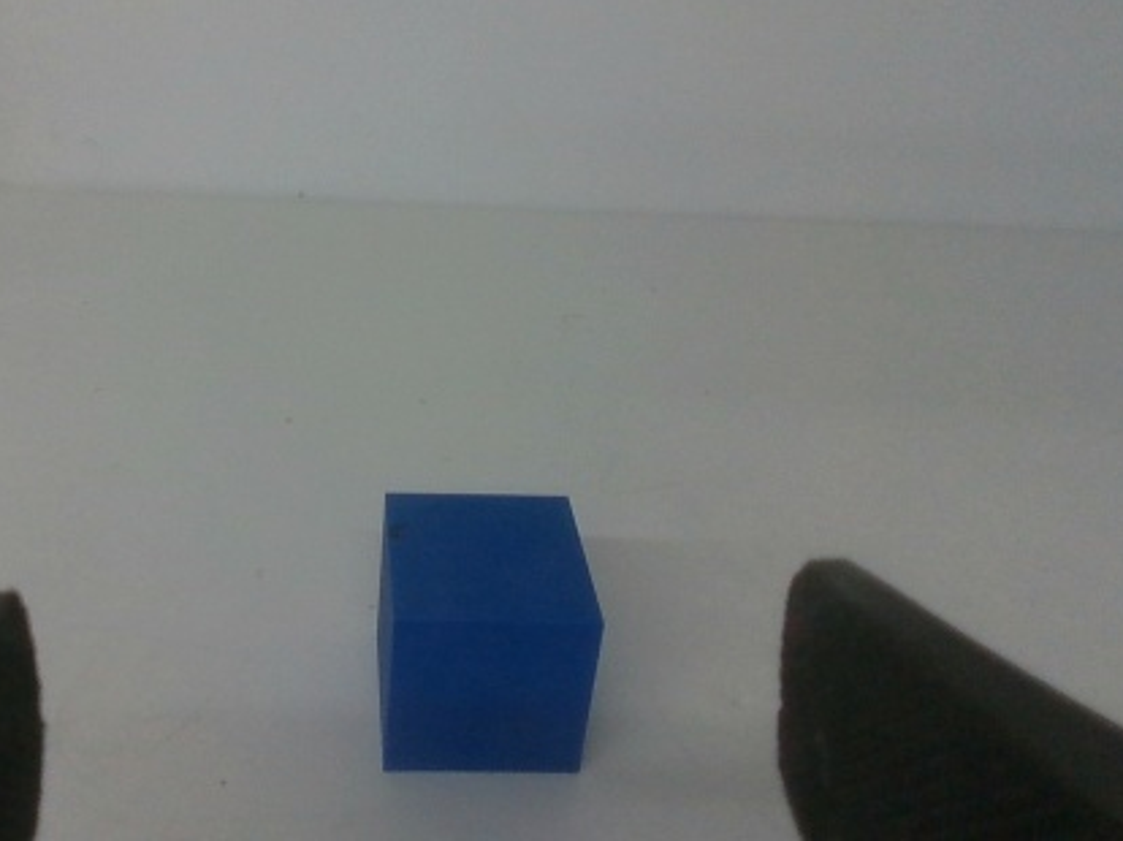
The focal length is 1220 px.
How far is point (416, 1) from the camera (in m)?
0.591
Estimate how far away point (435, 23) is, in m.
0.596
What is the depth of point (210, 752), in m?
0.318
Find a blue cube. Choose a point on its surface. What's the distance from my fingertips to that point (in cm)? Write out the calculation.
Where the fingertips would meet: at (431, 654), depth ≈ 11.9 cm
Blue cube: at (492, 619), depth ≈ 28.5 cm
Forward = object depth − fingertip depth = 28.5 − 11.9 = 16.6 cm
Right of the fingertips ≈ 1.9 cm
Down from the fingertips ≈ 3.2 cm
Distance = √(forward² + right² + down²) = √(16.6² + 1.9² + 3.2²) = 17.0 cm
